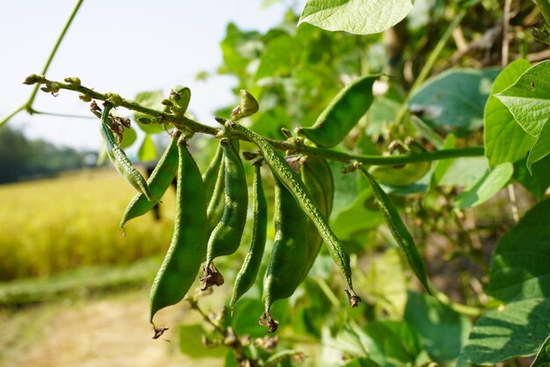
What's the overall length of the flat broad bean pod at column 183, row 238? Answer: It's about 9.0 cm long.
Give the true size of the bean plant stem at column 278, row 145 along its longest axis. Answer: Probably 22.6 cm.
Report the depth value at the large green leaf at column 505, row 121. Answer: The depth is 43.3 cm.
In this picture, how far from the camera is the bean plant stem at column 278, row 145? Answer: It's about 39.0 cm away.
